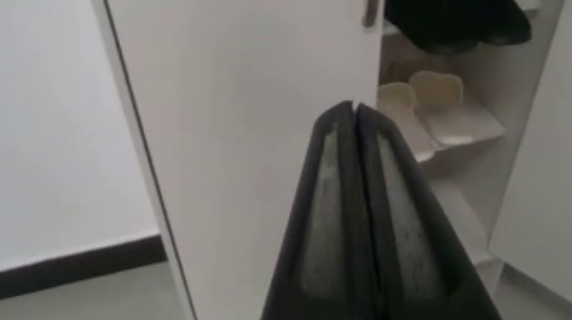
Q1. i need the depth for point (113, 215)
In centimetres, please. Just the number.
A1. 91.3

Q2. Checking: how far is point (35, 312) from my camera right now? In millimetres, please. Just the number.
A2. 939

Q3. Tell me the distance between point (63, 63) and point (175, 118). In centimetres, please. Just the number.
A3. 30.8

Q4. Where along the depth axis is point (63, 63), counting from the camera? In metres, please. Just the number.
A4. 0.721

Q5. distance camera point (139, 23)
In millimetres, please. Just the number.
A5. 421

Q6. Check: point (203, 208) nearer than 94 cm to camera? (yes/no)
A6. yes

